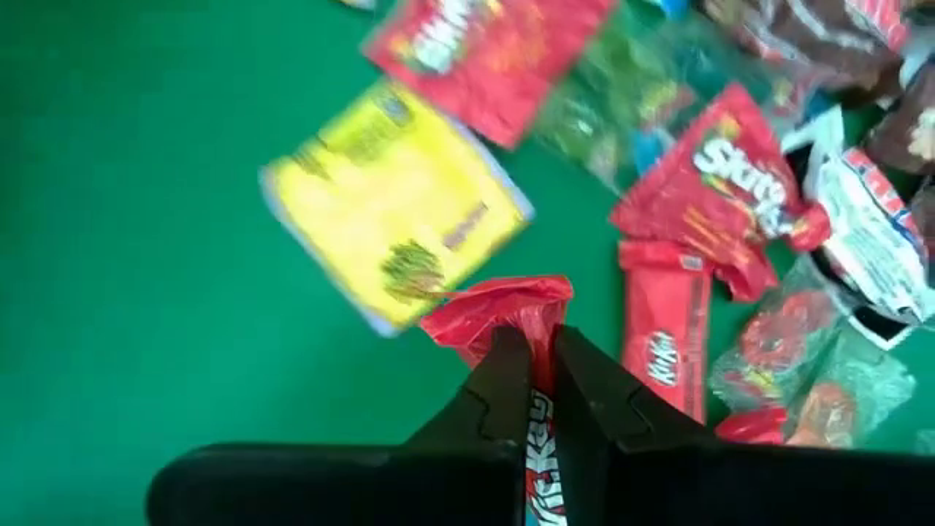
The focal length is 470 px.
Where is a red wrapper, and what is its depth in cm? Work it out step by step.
Pixel: (666, 271)
Edges: (627, 332), (706, 332)
Size in the image = 706 - 627 = 79 px
True size ≈ 3.1 cm
Depth = focal length * true size / size in the image = 470 * 3.1 / 79 = 18.4 cm
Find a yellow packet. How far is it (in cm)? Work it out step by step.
Pixel: (395, 196)
Edges: (330, 124), (463, 277)
Size in the image = sqrt((463 - 330)^2 + (277 - 124)^2) = 203 px
True size ≈ 8.1 cm
Depth = focal length * true size / size in the image = 470 * 8.1 / 203 = 18.8 cm
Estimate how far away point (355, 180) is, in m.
0.184
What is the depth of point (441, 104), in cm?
19.1
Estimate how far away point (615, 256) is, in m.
0.201
